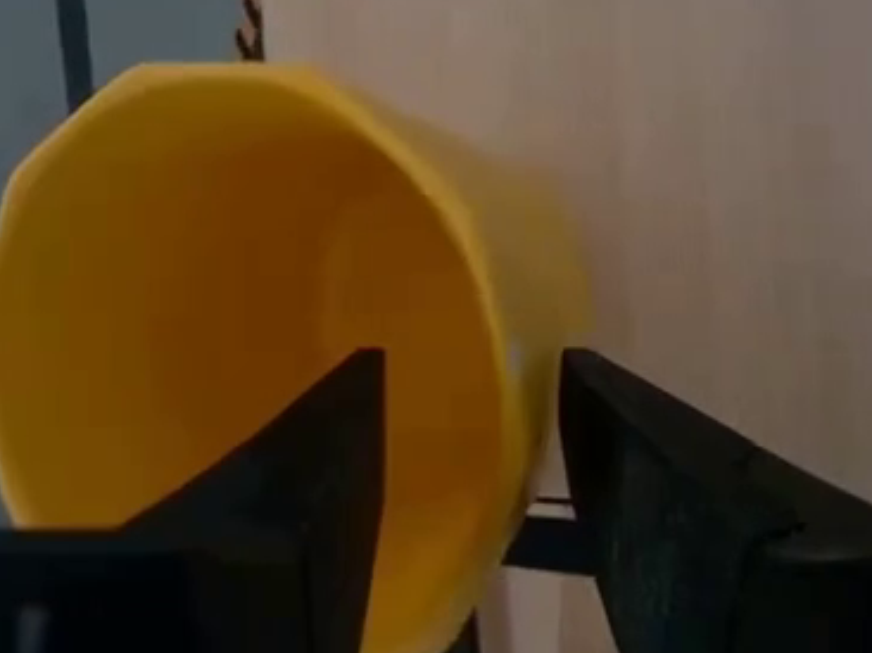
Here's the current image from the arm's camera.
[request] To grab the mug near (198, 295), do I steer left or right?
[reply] left
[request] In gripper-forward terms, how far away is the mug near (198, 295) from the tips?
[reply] 0.043 meters
